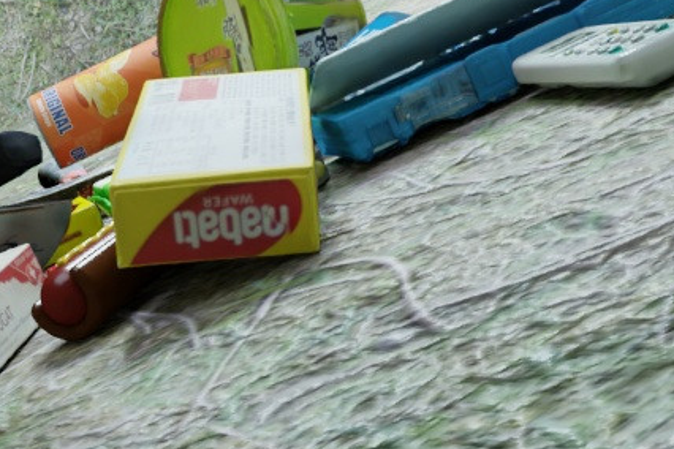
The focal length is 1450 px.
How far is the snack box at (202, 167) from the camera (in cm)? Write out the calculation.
Opposite edges: (113, 171), (320, 171)
Actual size ≈ 10.3 cm
Apparent size = 320 - 113 = 207 px
Distance = focal length × actual size / apparent size = 1450 × 10.3 / 207 = 72.1 cm
